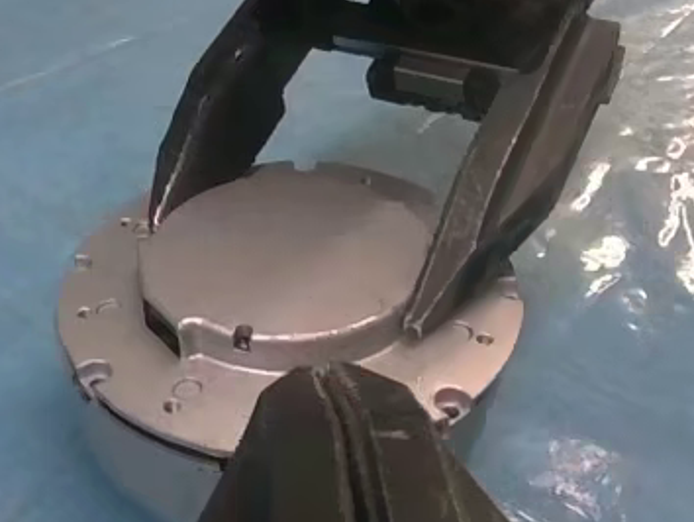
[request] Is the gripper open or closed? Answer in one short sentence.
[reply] The gripper's fingers are spread open around the raised part of the object.
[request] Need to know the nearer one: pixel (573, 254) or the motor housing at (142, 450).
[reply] motor housing at (142, 450)
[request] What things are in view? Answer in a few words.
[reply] A round metal part, dark gripper fingers, and a shiny blue surface.
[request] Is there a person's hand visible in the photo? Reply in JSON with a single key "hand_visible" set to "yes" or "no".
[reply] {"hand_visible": "no"}
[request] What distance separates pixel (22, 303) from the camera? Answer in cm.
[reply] 22
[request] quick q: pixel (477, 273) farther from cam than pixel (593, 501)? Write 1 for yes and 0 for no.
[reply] 0
